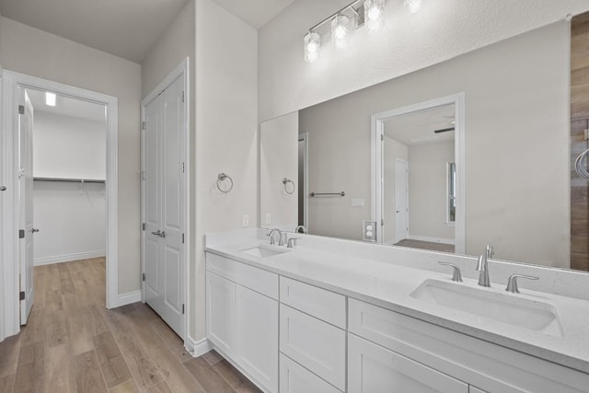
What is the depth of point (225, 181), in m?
2.133
